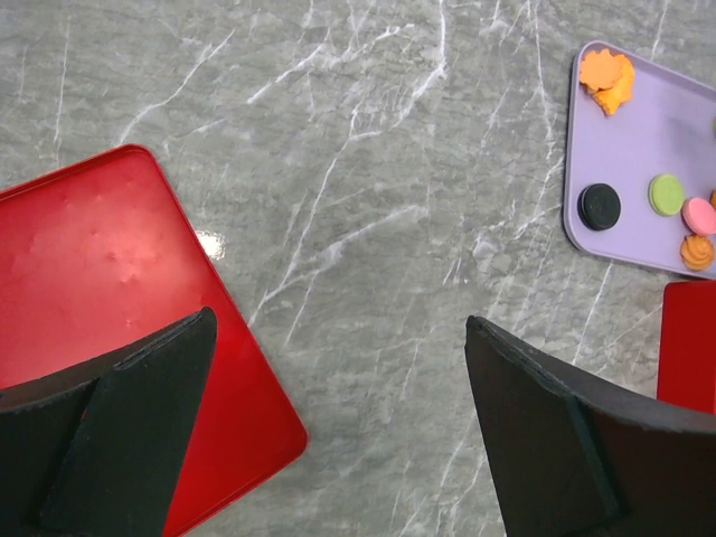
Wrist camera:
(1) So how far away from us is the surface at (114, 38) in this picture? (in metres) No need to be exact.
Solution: 0.30 m
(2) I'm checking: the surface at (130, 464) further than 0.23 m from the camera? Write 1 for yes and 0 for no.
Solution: 0
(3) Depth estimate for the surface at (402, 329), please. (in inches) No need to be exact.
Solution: 14 in
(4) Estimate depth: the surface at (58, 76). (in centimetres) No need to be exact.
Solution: 29 cm
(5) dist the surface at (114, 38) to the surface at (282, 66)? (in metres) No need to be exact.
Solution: 0.12 m
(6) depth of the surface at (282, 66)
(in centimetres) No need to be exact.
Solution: 34 cm
